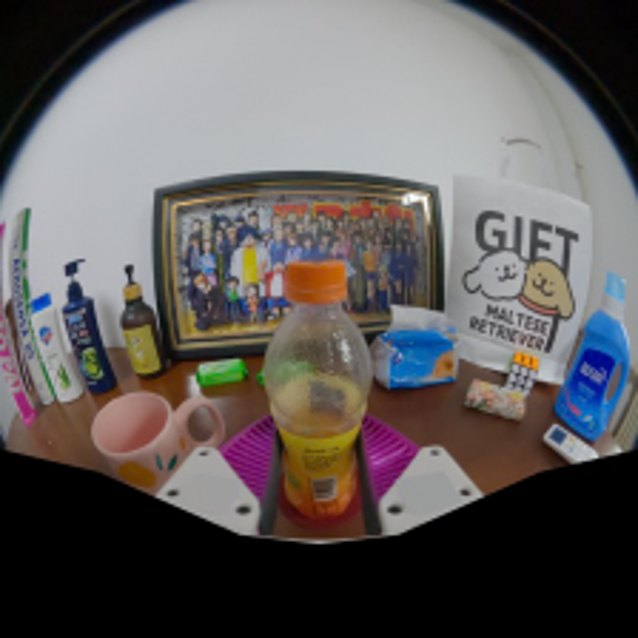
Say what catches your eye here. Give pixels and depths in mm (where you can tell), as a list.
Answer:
- small green box (220,374): 379 mm
- brown table (457,434): 255 mm
- pink cup (135,431): 182 mm
- blue bottle (596,371)
- blue packet (417,354): 358 mm
- clear plastic bottle (317,385)

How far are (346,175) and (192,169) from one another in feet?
1.10

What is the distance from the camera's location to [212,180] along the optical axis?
1.255 feet

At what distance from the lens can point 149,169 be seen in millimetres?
387

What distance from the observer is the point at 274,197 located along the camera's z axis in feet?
1.45

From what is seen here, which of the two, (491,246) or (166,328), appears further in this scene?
(166,328)

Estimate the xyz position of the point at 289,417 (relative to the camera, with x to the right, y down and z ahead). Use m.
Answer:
(-0.013, 0.042, 0.100)

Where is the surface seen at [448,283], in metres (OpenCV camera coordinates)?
(0.244, -0.065, 0.428)

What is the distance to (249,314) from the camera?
46.6cm

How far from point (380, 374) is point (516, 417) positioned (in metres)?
0.23

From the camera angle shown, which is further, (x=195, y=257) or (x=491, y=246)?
(x=195, y=257)

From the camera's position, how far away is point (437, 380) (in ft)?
1.19

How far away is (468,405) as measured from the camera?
0.30 metres

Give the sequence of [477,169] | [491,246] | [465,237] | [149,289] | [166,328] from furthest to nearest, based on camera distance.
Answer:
1. [477,169]
2. [149,289]
3. [166,328]
4. [465,237]
5. [491,246]

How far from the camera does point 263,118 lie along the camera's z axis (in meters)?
0.41

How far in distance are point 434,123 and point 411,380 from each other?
0.68 meters

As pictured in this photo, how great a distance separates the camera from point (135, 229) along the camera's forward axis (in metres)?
0.42

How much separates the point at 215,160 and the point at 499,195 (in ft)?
1.88
